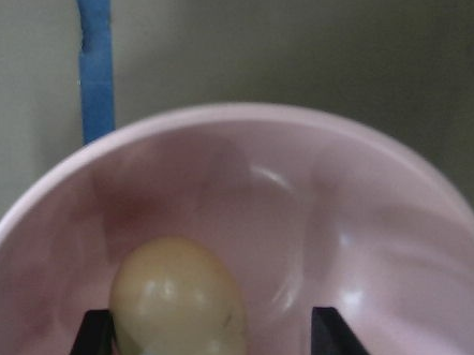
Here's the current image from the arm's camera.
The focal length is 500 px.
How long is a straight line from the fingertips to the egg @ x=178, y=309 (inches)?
0.8 inches
